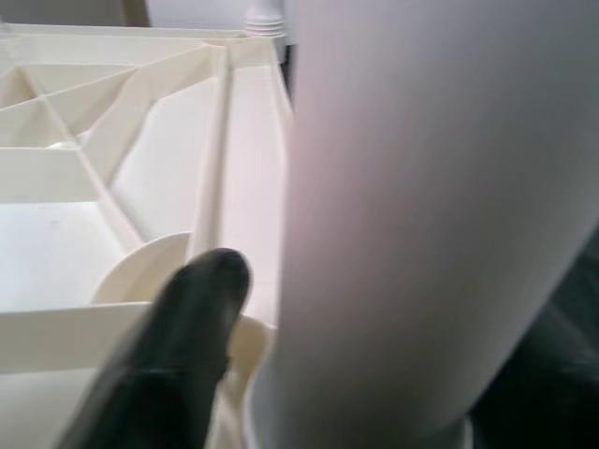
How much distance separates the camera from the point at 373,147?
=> 1.8 inches
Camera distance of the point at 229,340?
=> 2.9 inches
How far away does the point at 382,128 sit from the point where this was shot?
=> 1.8 inches
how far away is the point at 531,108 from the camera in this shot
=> 1.7 inches
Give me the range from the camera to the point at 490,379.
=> 2.4 inches
